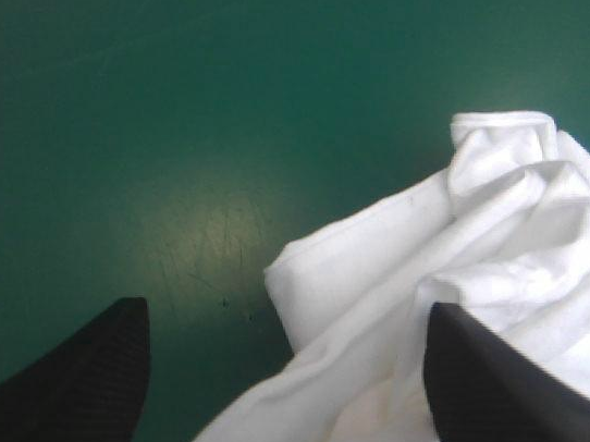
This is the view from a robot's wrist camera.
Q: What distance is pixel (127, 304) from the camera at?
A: 114 mm.
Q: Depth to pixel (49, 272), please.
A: 241 mm.
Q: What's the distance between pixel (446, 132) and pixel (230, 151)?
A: 99 mm.
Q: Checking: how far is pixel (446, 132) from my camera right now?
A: 239 mm.
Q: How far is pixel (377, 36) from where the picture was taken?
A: 261 mm.
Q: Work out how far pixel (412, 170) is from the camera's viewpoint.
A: 234 mm.
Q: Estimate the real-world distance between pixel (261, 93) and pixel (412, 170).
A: 82 mm.
